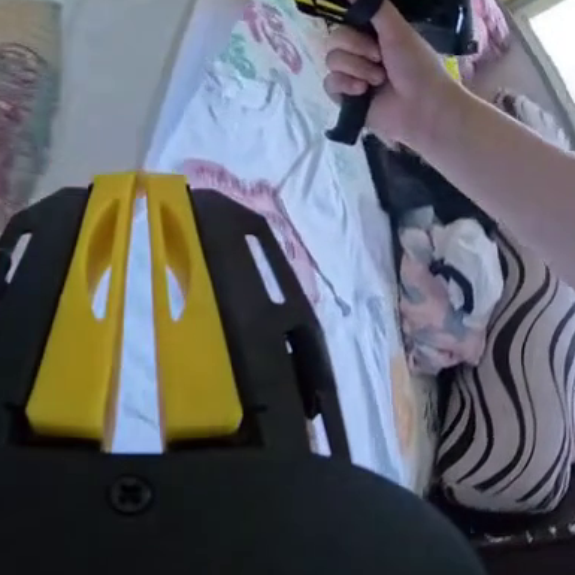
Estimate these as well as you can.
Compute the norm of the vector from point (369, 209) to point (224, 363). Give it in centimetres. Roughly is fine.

80

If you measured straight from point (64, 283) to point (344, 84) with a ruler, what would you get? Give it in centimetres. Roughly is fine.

26

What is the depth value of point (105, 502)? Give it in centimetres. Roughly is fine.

5

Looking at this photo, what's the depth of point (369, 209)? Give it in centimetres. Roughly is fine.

85

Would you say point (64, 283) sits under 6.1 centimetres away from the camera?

No

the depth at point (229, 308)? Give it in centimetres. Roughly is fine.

9

